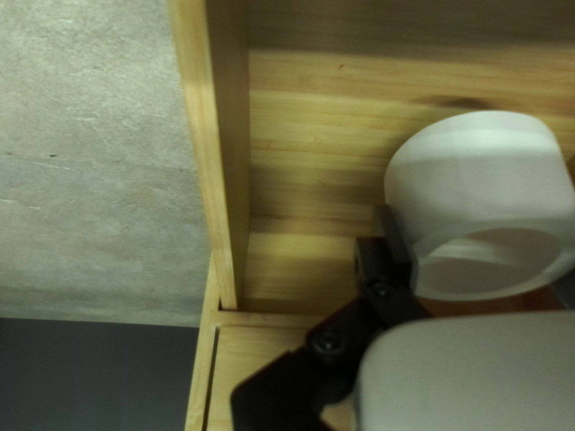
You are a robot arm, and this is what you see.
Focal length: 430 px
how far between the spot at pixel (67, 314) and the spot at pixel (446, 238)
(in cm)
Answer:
About 44.9 cm apart.
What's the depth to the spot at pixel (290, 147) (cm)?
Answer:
Roughly 18.9 cm from the viewpoint.
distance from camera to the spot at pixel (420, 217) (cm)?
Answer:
Its depth is about 13.6 cm.
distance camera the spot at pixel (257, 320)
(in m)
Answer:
It's about 0.173 m away.
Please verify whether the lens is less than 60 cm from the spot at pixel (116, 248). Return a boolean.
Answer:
True
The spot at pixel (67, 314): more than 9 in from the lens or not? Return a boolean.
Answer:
True
